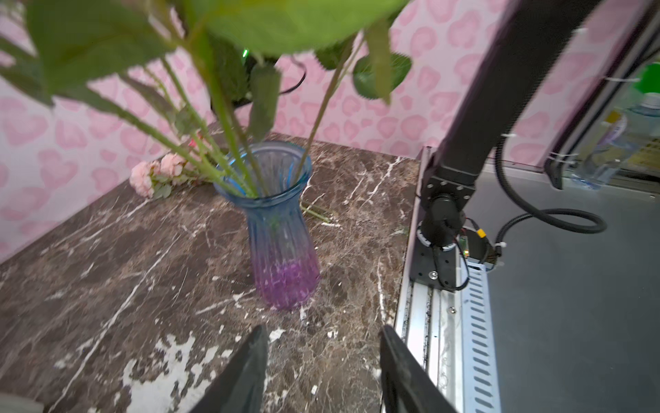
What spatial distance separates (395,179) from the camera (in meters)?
0.57

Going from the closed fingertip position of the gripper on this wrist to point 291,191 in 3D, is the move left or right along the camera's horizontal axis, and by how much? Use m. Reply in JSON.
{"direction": "left", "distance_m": 0.031}

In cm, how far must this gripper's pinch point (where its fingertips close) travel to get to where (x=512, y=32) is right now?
28.1

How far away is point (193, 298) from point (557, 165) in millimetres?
804

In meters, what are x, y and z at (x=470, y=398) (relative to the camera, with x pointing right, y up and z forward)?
(0.180, -0.218, 0.280)

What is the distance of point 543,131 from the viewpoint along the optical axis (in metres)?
0.54

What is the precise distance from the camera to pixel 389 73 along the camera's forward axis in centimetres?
12.1

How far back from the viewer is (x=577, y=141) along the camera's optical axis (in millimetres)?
497

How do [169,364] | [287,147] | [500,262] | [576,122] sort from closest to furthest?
[287,147]
[169,364]
[500,262]
[576,122]

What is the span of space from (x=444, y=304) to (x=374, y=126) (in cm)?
49.8

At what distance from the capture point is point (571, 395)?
0.28 meters

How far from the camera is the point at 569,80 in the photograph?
470 mm

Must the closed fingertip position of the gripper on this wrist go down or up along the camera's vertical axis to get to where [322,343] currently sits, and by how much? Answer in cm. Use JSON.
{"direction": "down", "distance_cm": 13.2}

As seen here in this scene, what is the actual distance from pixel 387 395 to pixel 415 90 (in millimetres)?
653

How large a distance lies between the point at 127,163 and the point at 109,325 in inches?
17.62

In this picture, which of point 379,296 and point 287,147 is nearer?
point 287,147

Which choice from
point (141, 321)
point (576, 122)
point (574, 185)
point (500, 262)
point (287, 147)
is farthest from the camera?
point (574, 185)

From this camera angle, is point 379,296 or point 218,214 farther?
point 218,214

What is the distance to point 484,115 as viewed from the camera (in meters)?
0.26

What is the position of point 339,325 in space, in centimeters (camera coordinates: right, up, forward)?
(2.5, -16.6, 34.3)

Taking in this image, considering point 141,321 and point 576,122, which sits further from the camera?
point 576,122

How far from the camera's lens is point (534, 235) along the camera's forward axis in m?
0.44

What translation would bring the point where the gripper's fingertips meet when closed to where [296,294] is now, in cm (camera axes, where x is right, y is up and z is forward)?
(-3.7, -6.9, 24.0)

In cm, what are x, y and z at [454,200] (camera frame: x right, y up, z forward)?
(19.2, 0.8, 33.7)

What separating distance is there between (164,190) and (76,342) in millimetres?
309

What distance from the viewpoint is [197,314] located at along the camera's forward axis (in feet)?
1.18

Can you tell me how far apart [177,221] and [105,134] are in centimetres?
31.1
